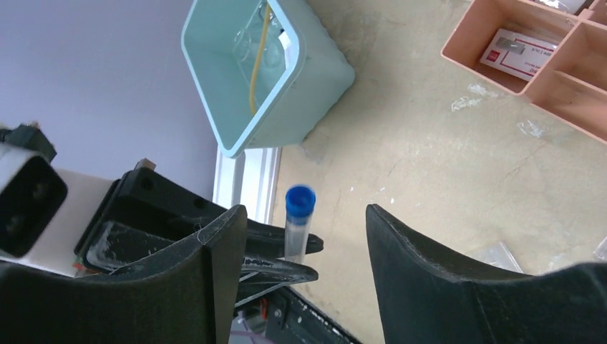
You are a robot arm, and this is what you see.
The way the teal bin @ (315, 79) must go, vertically in the frame, to land at the test tube is down.
toward the test tube, the camera-relative depth direction for the teal bin @ (315, 79): closer
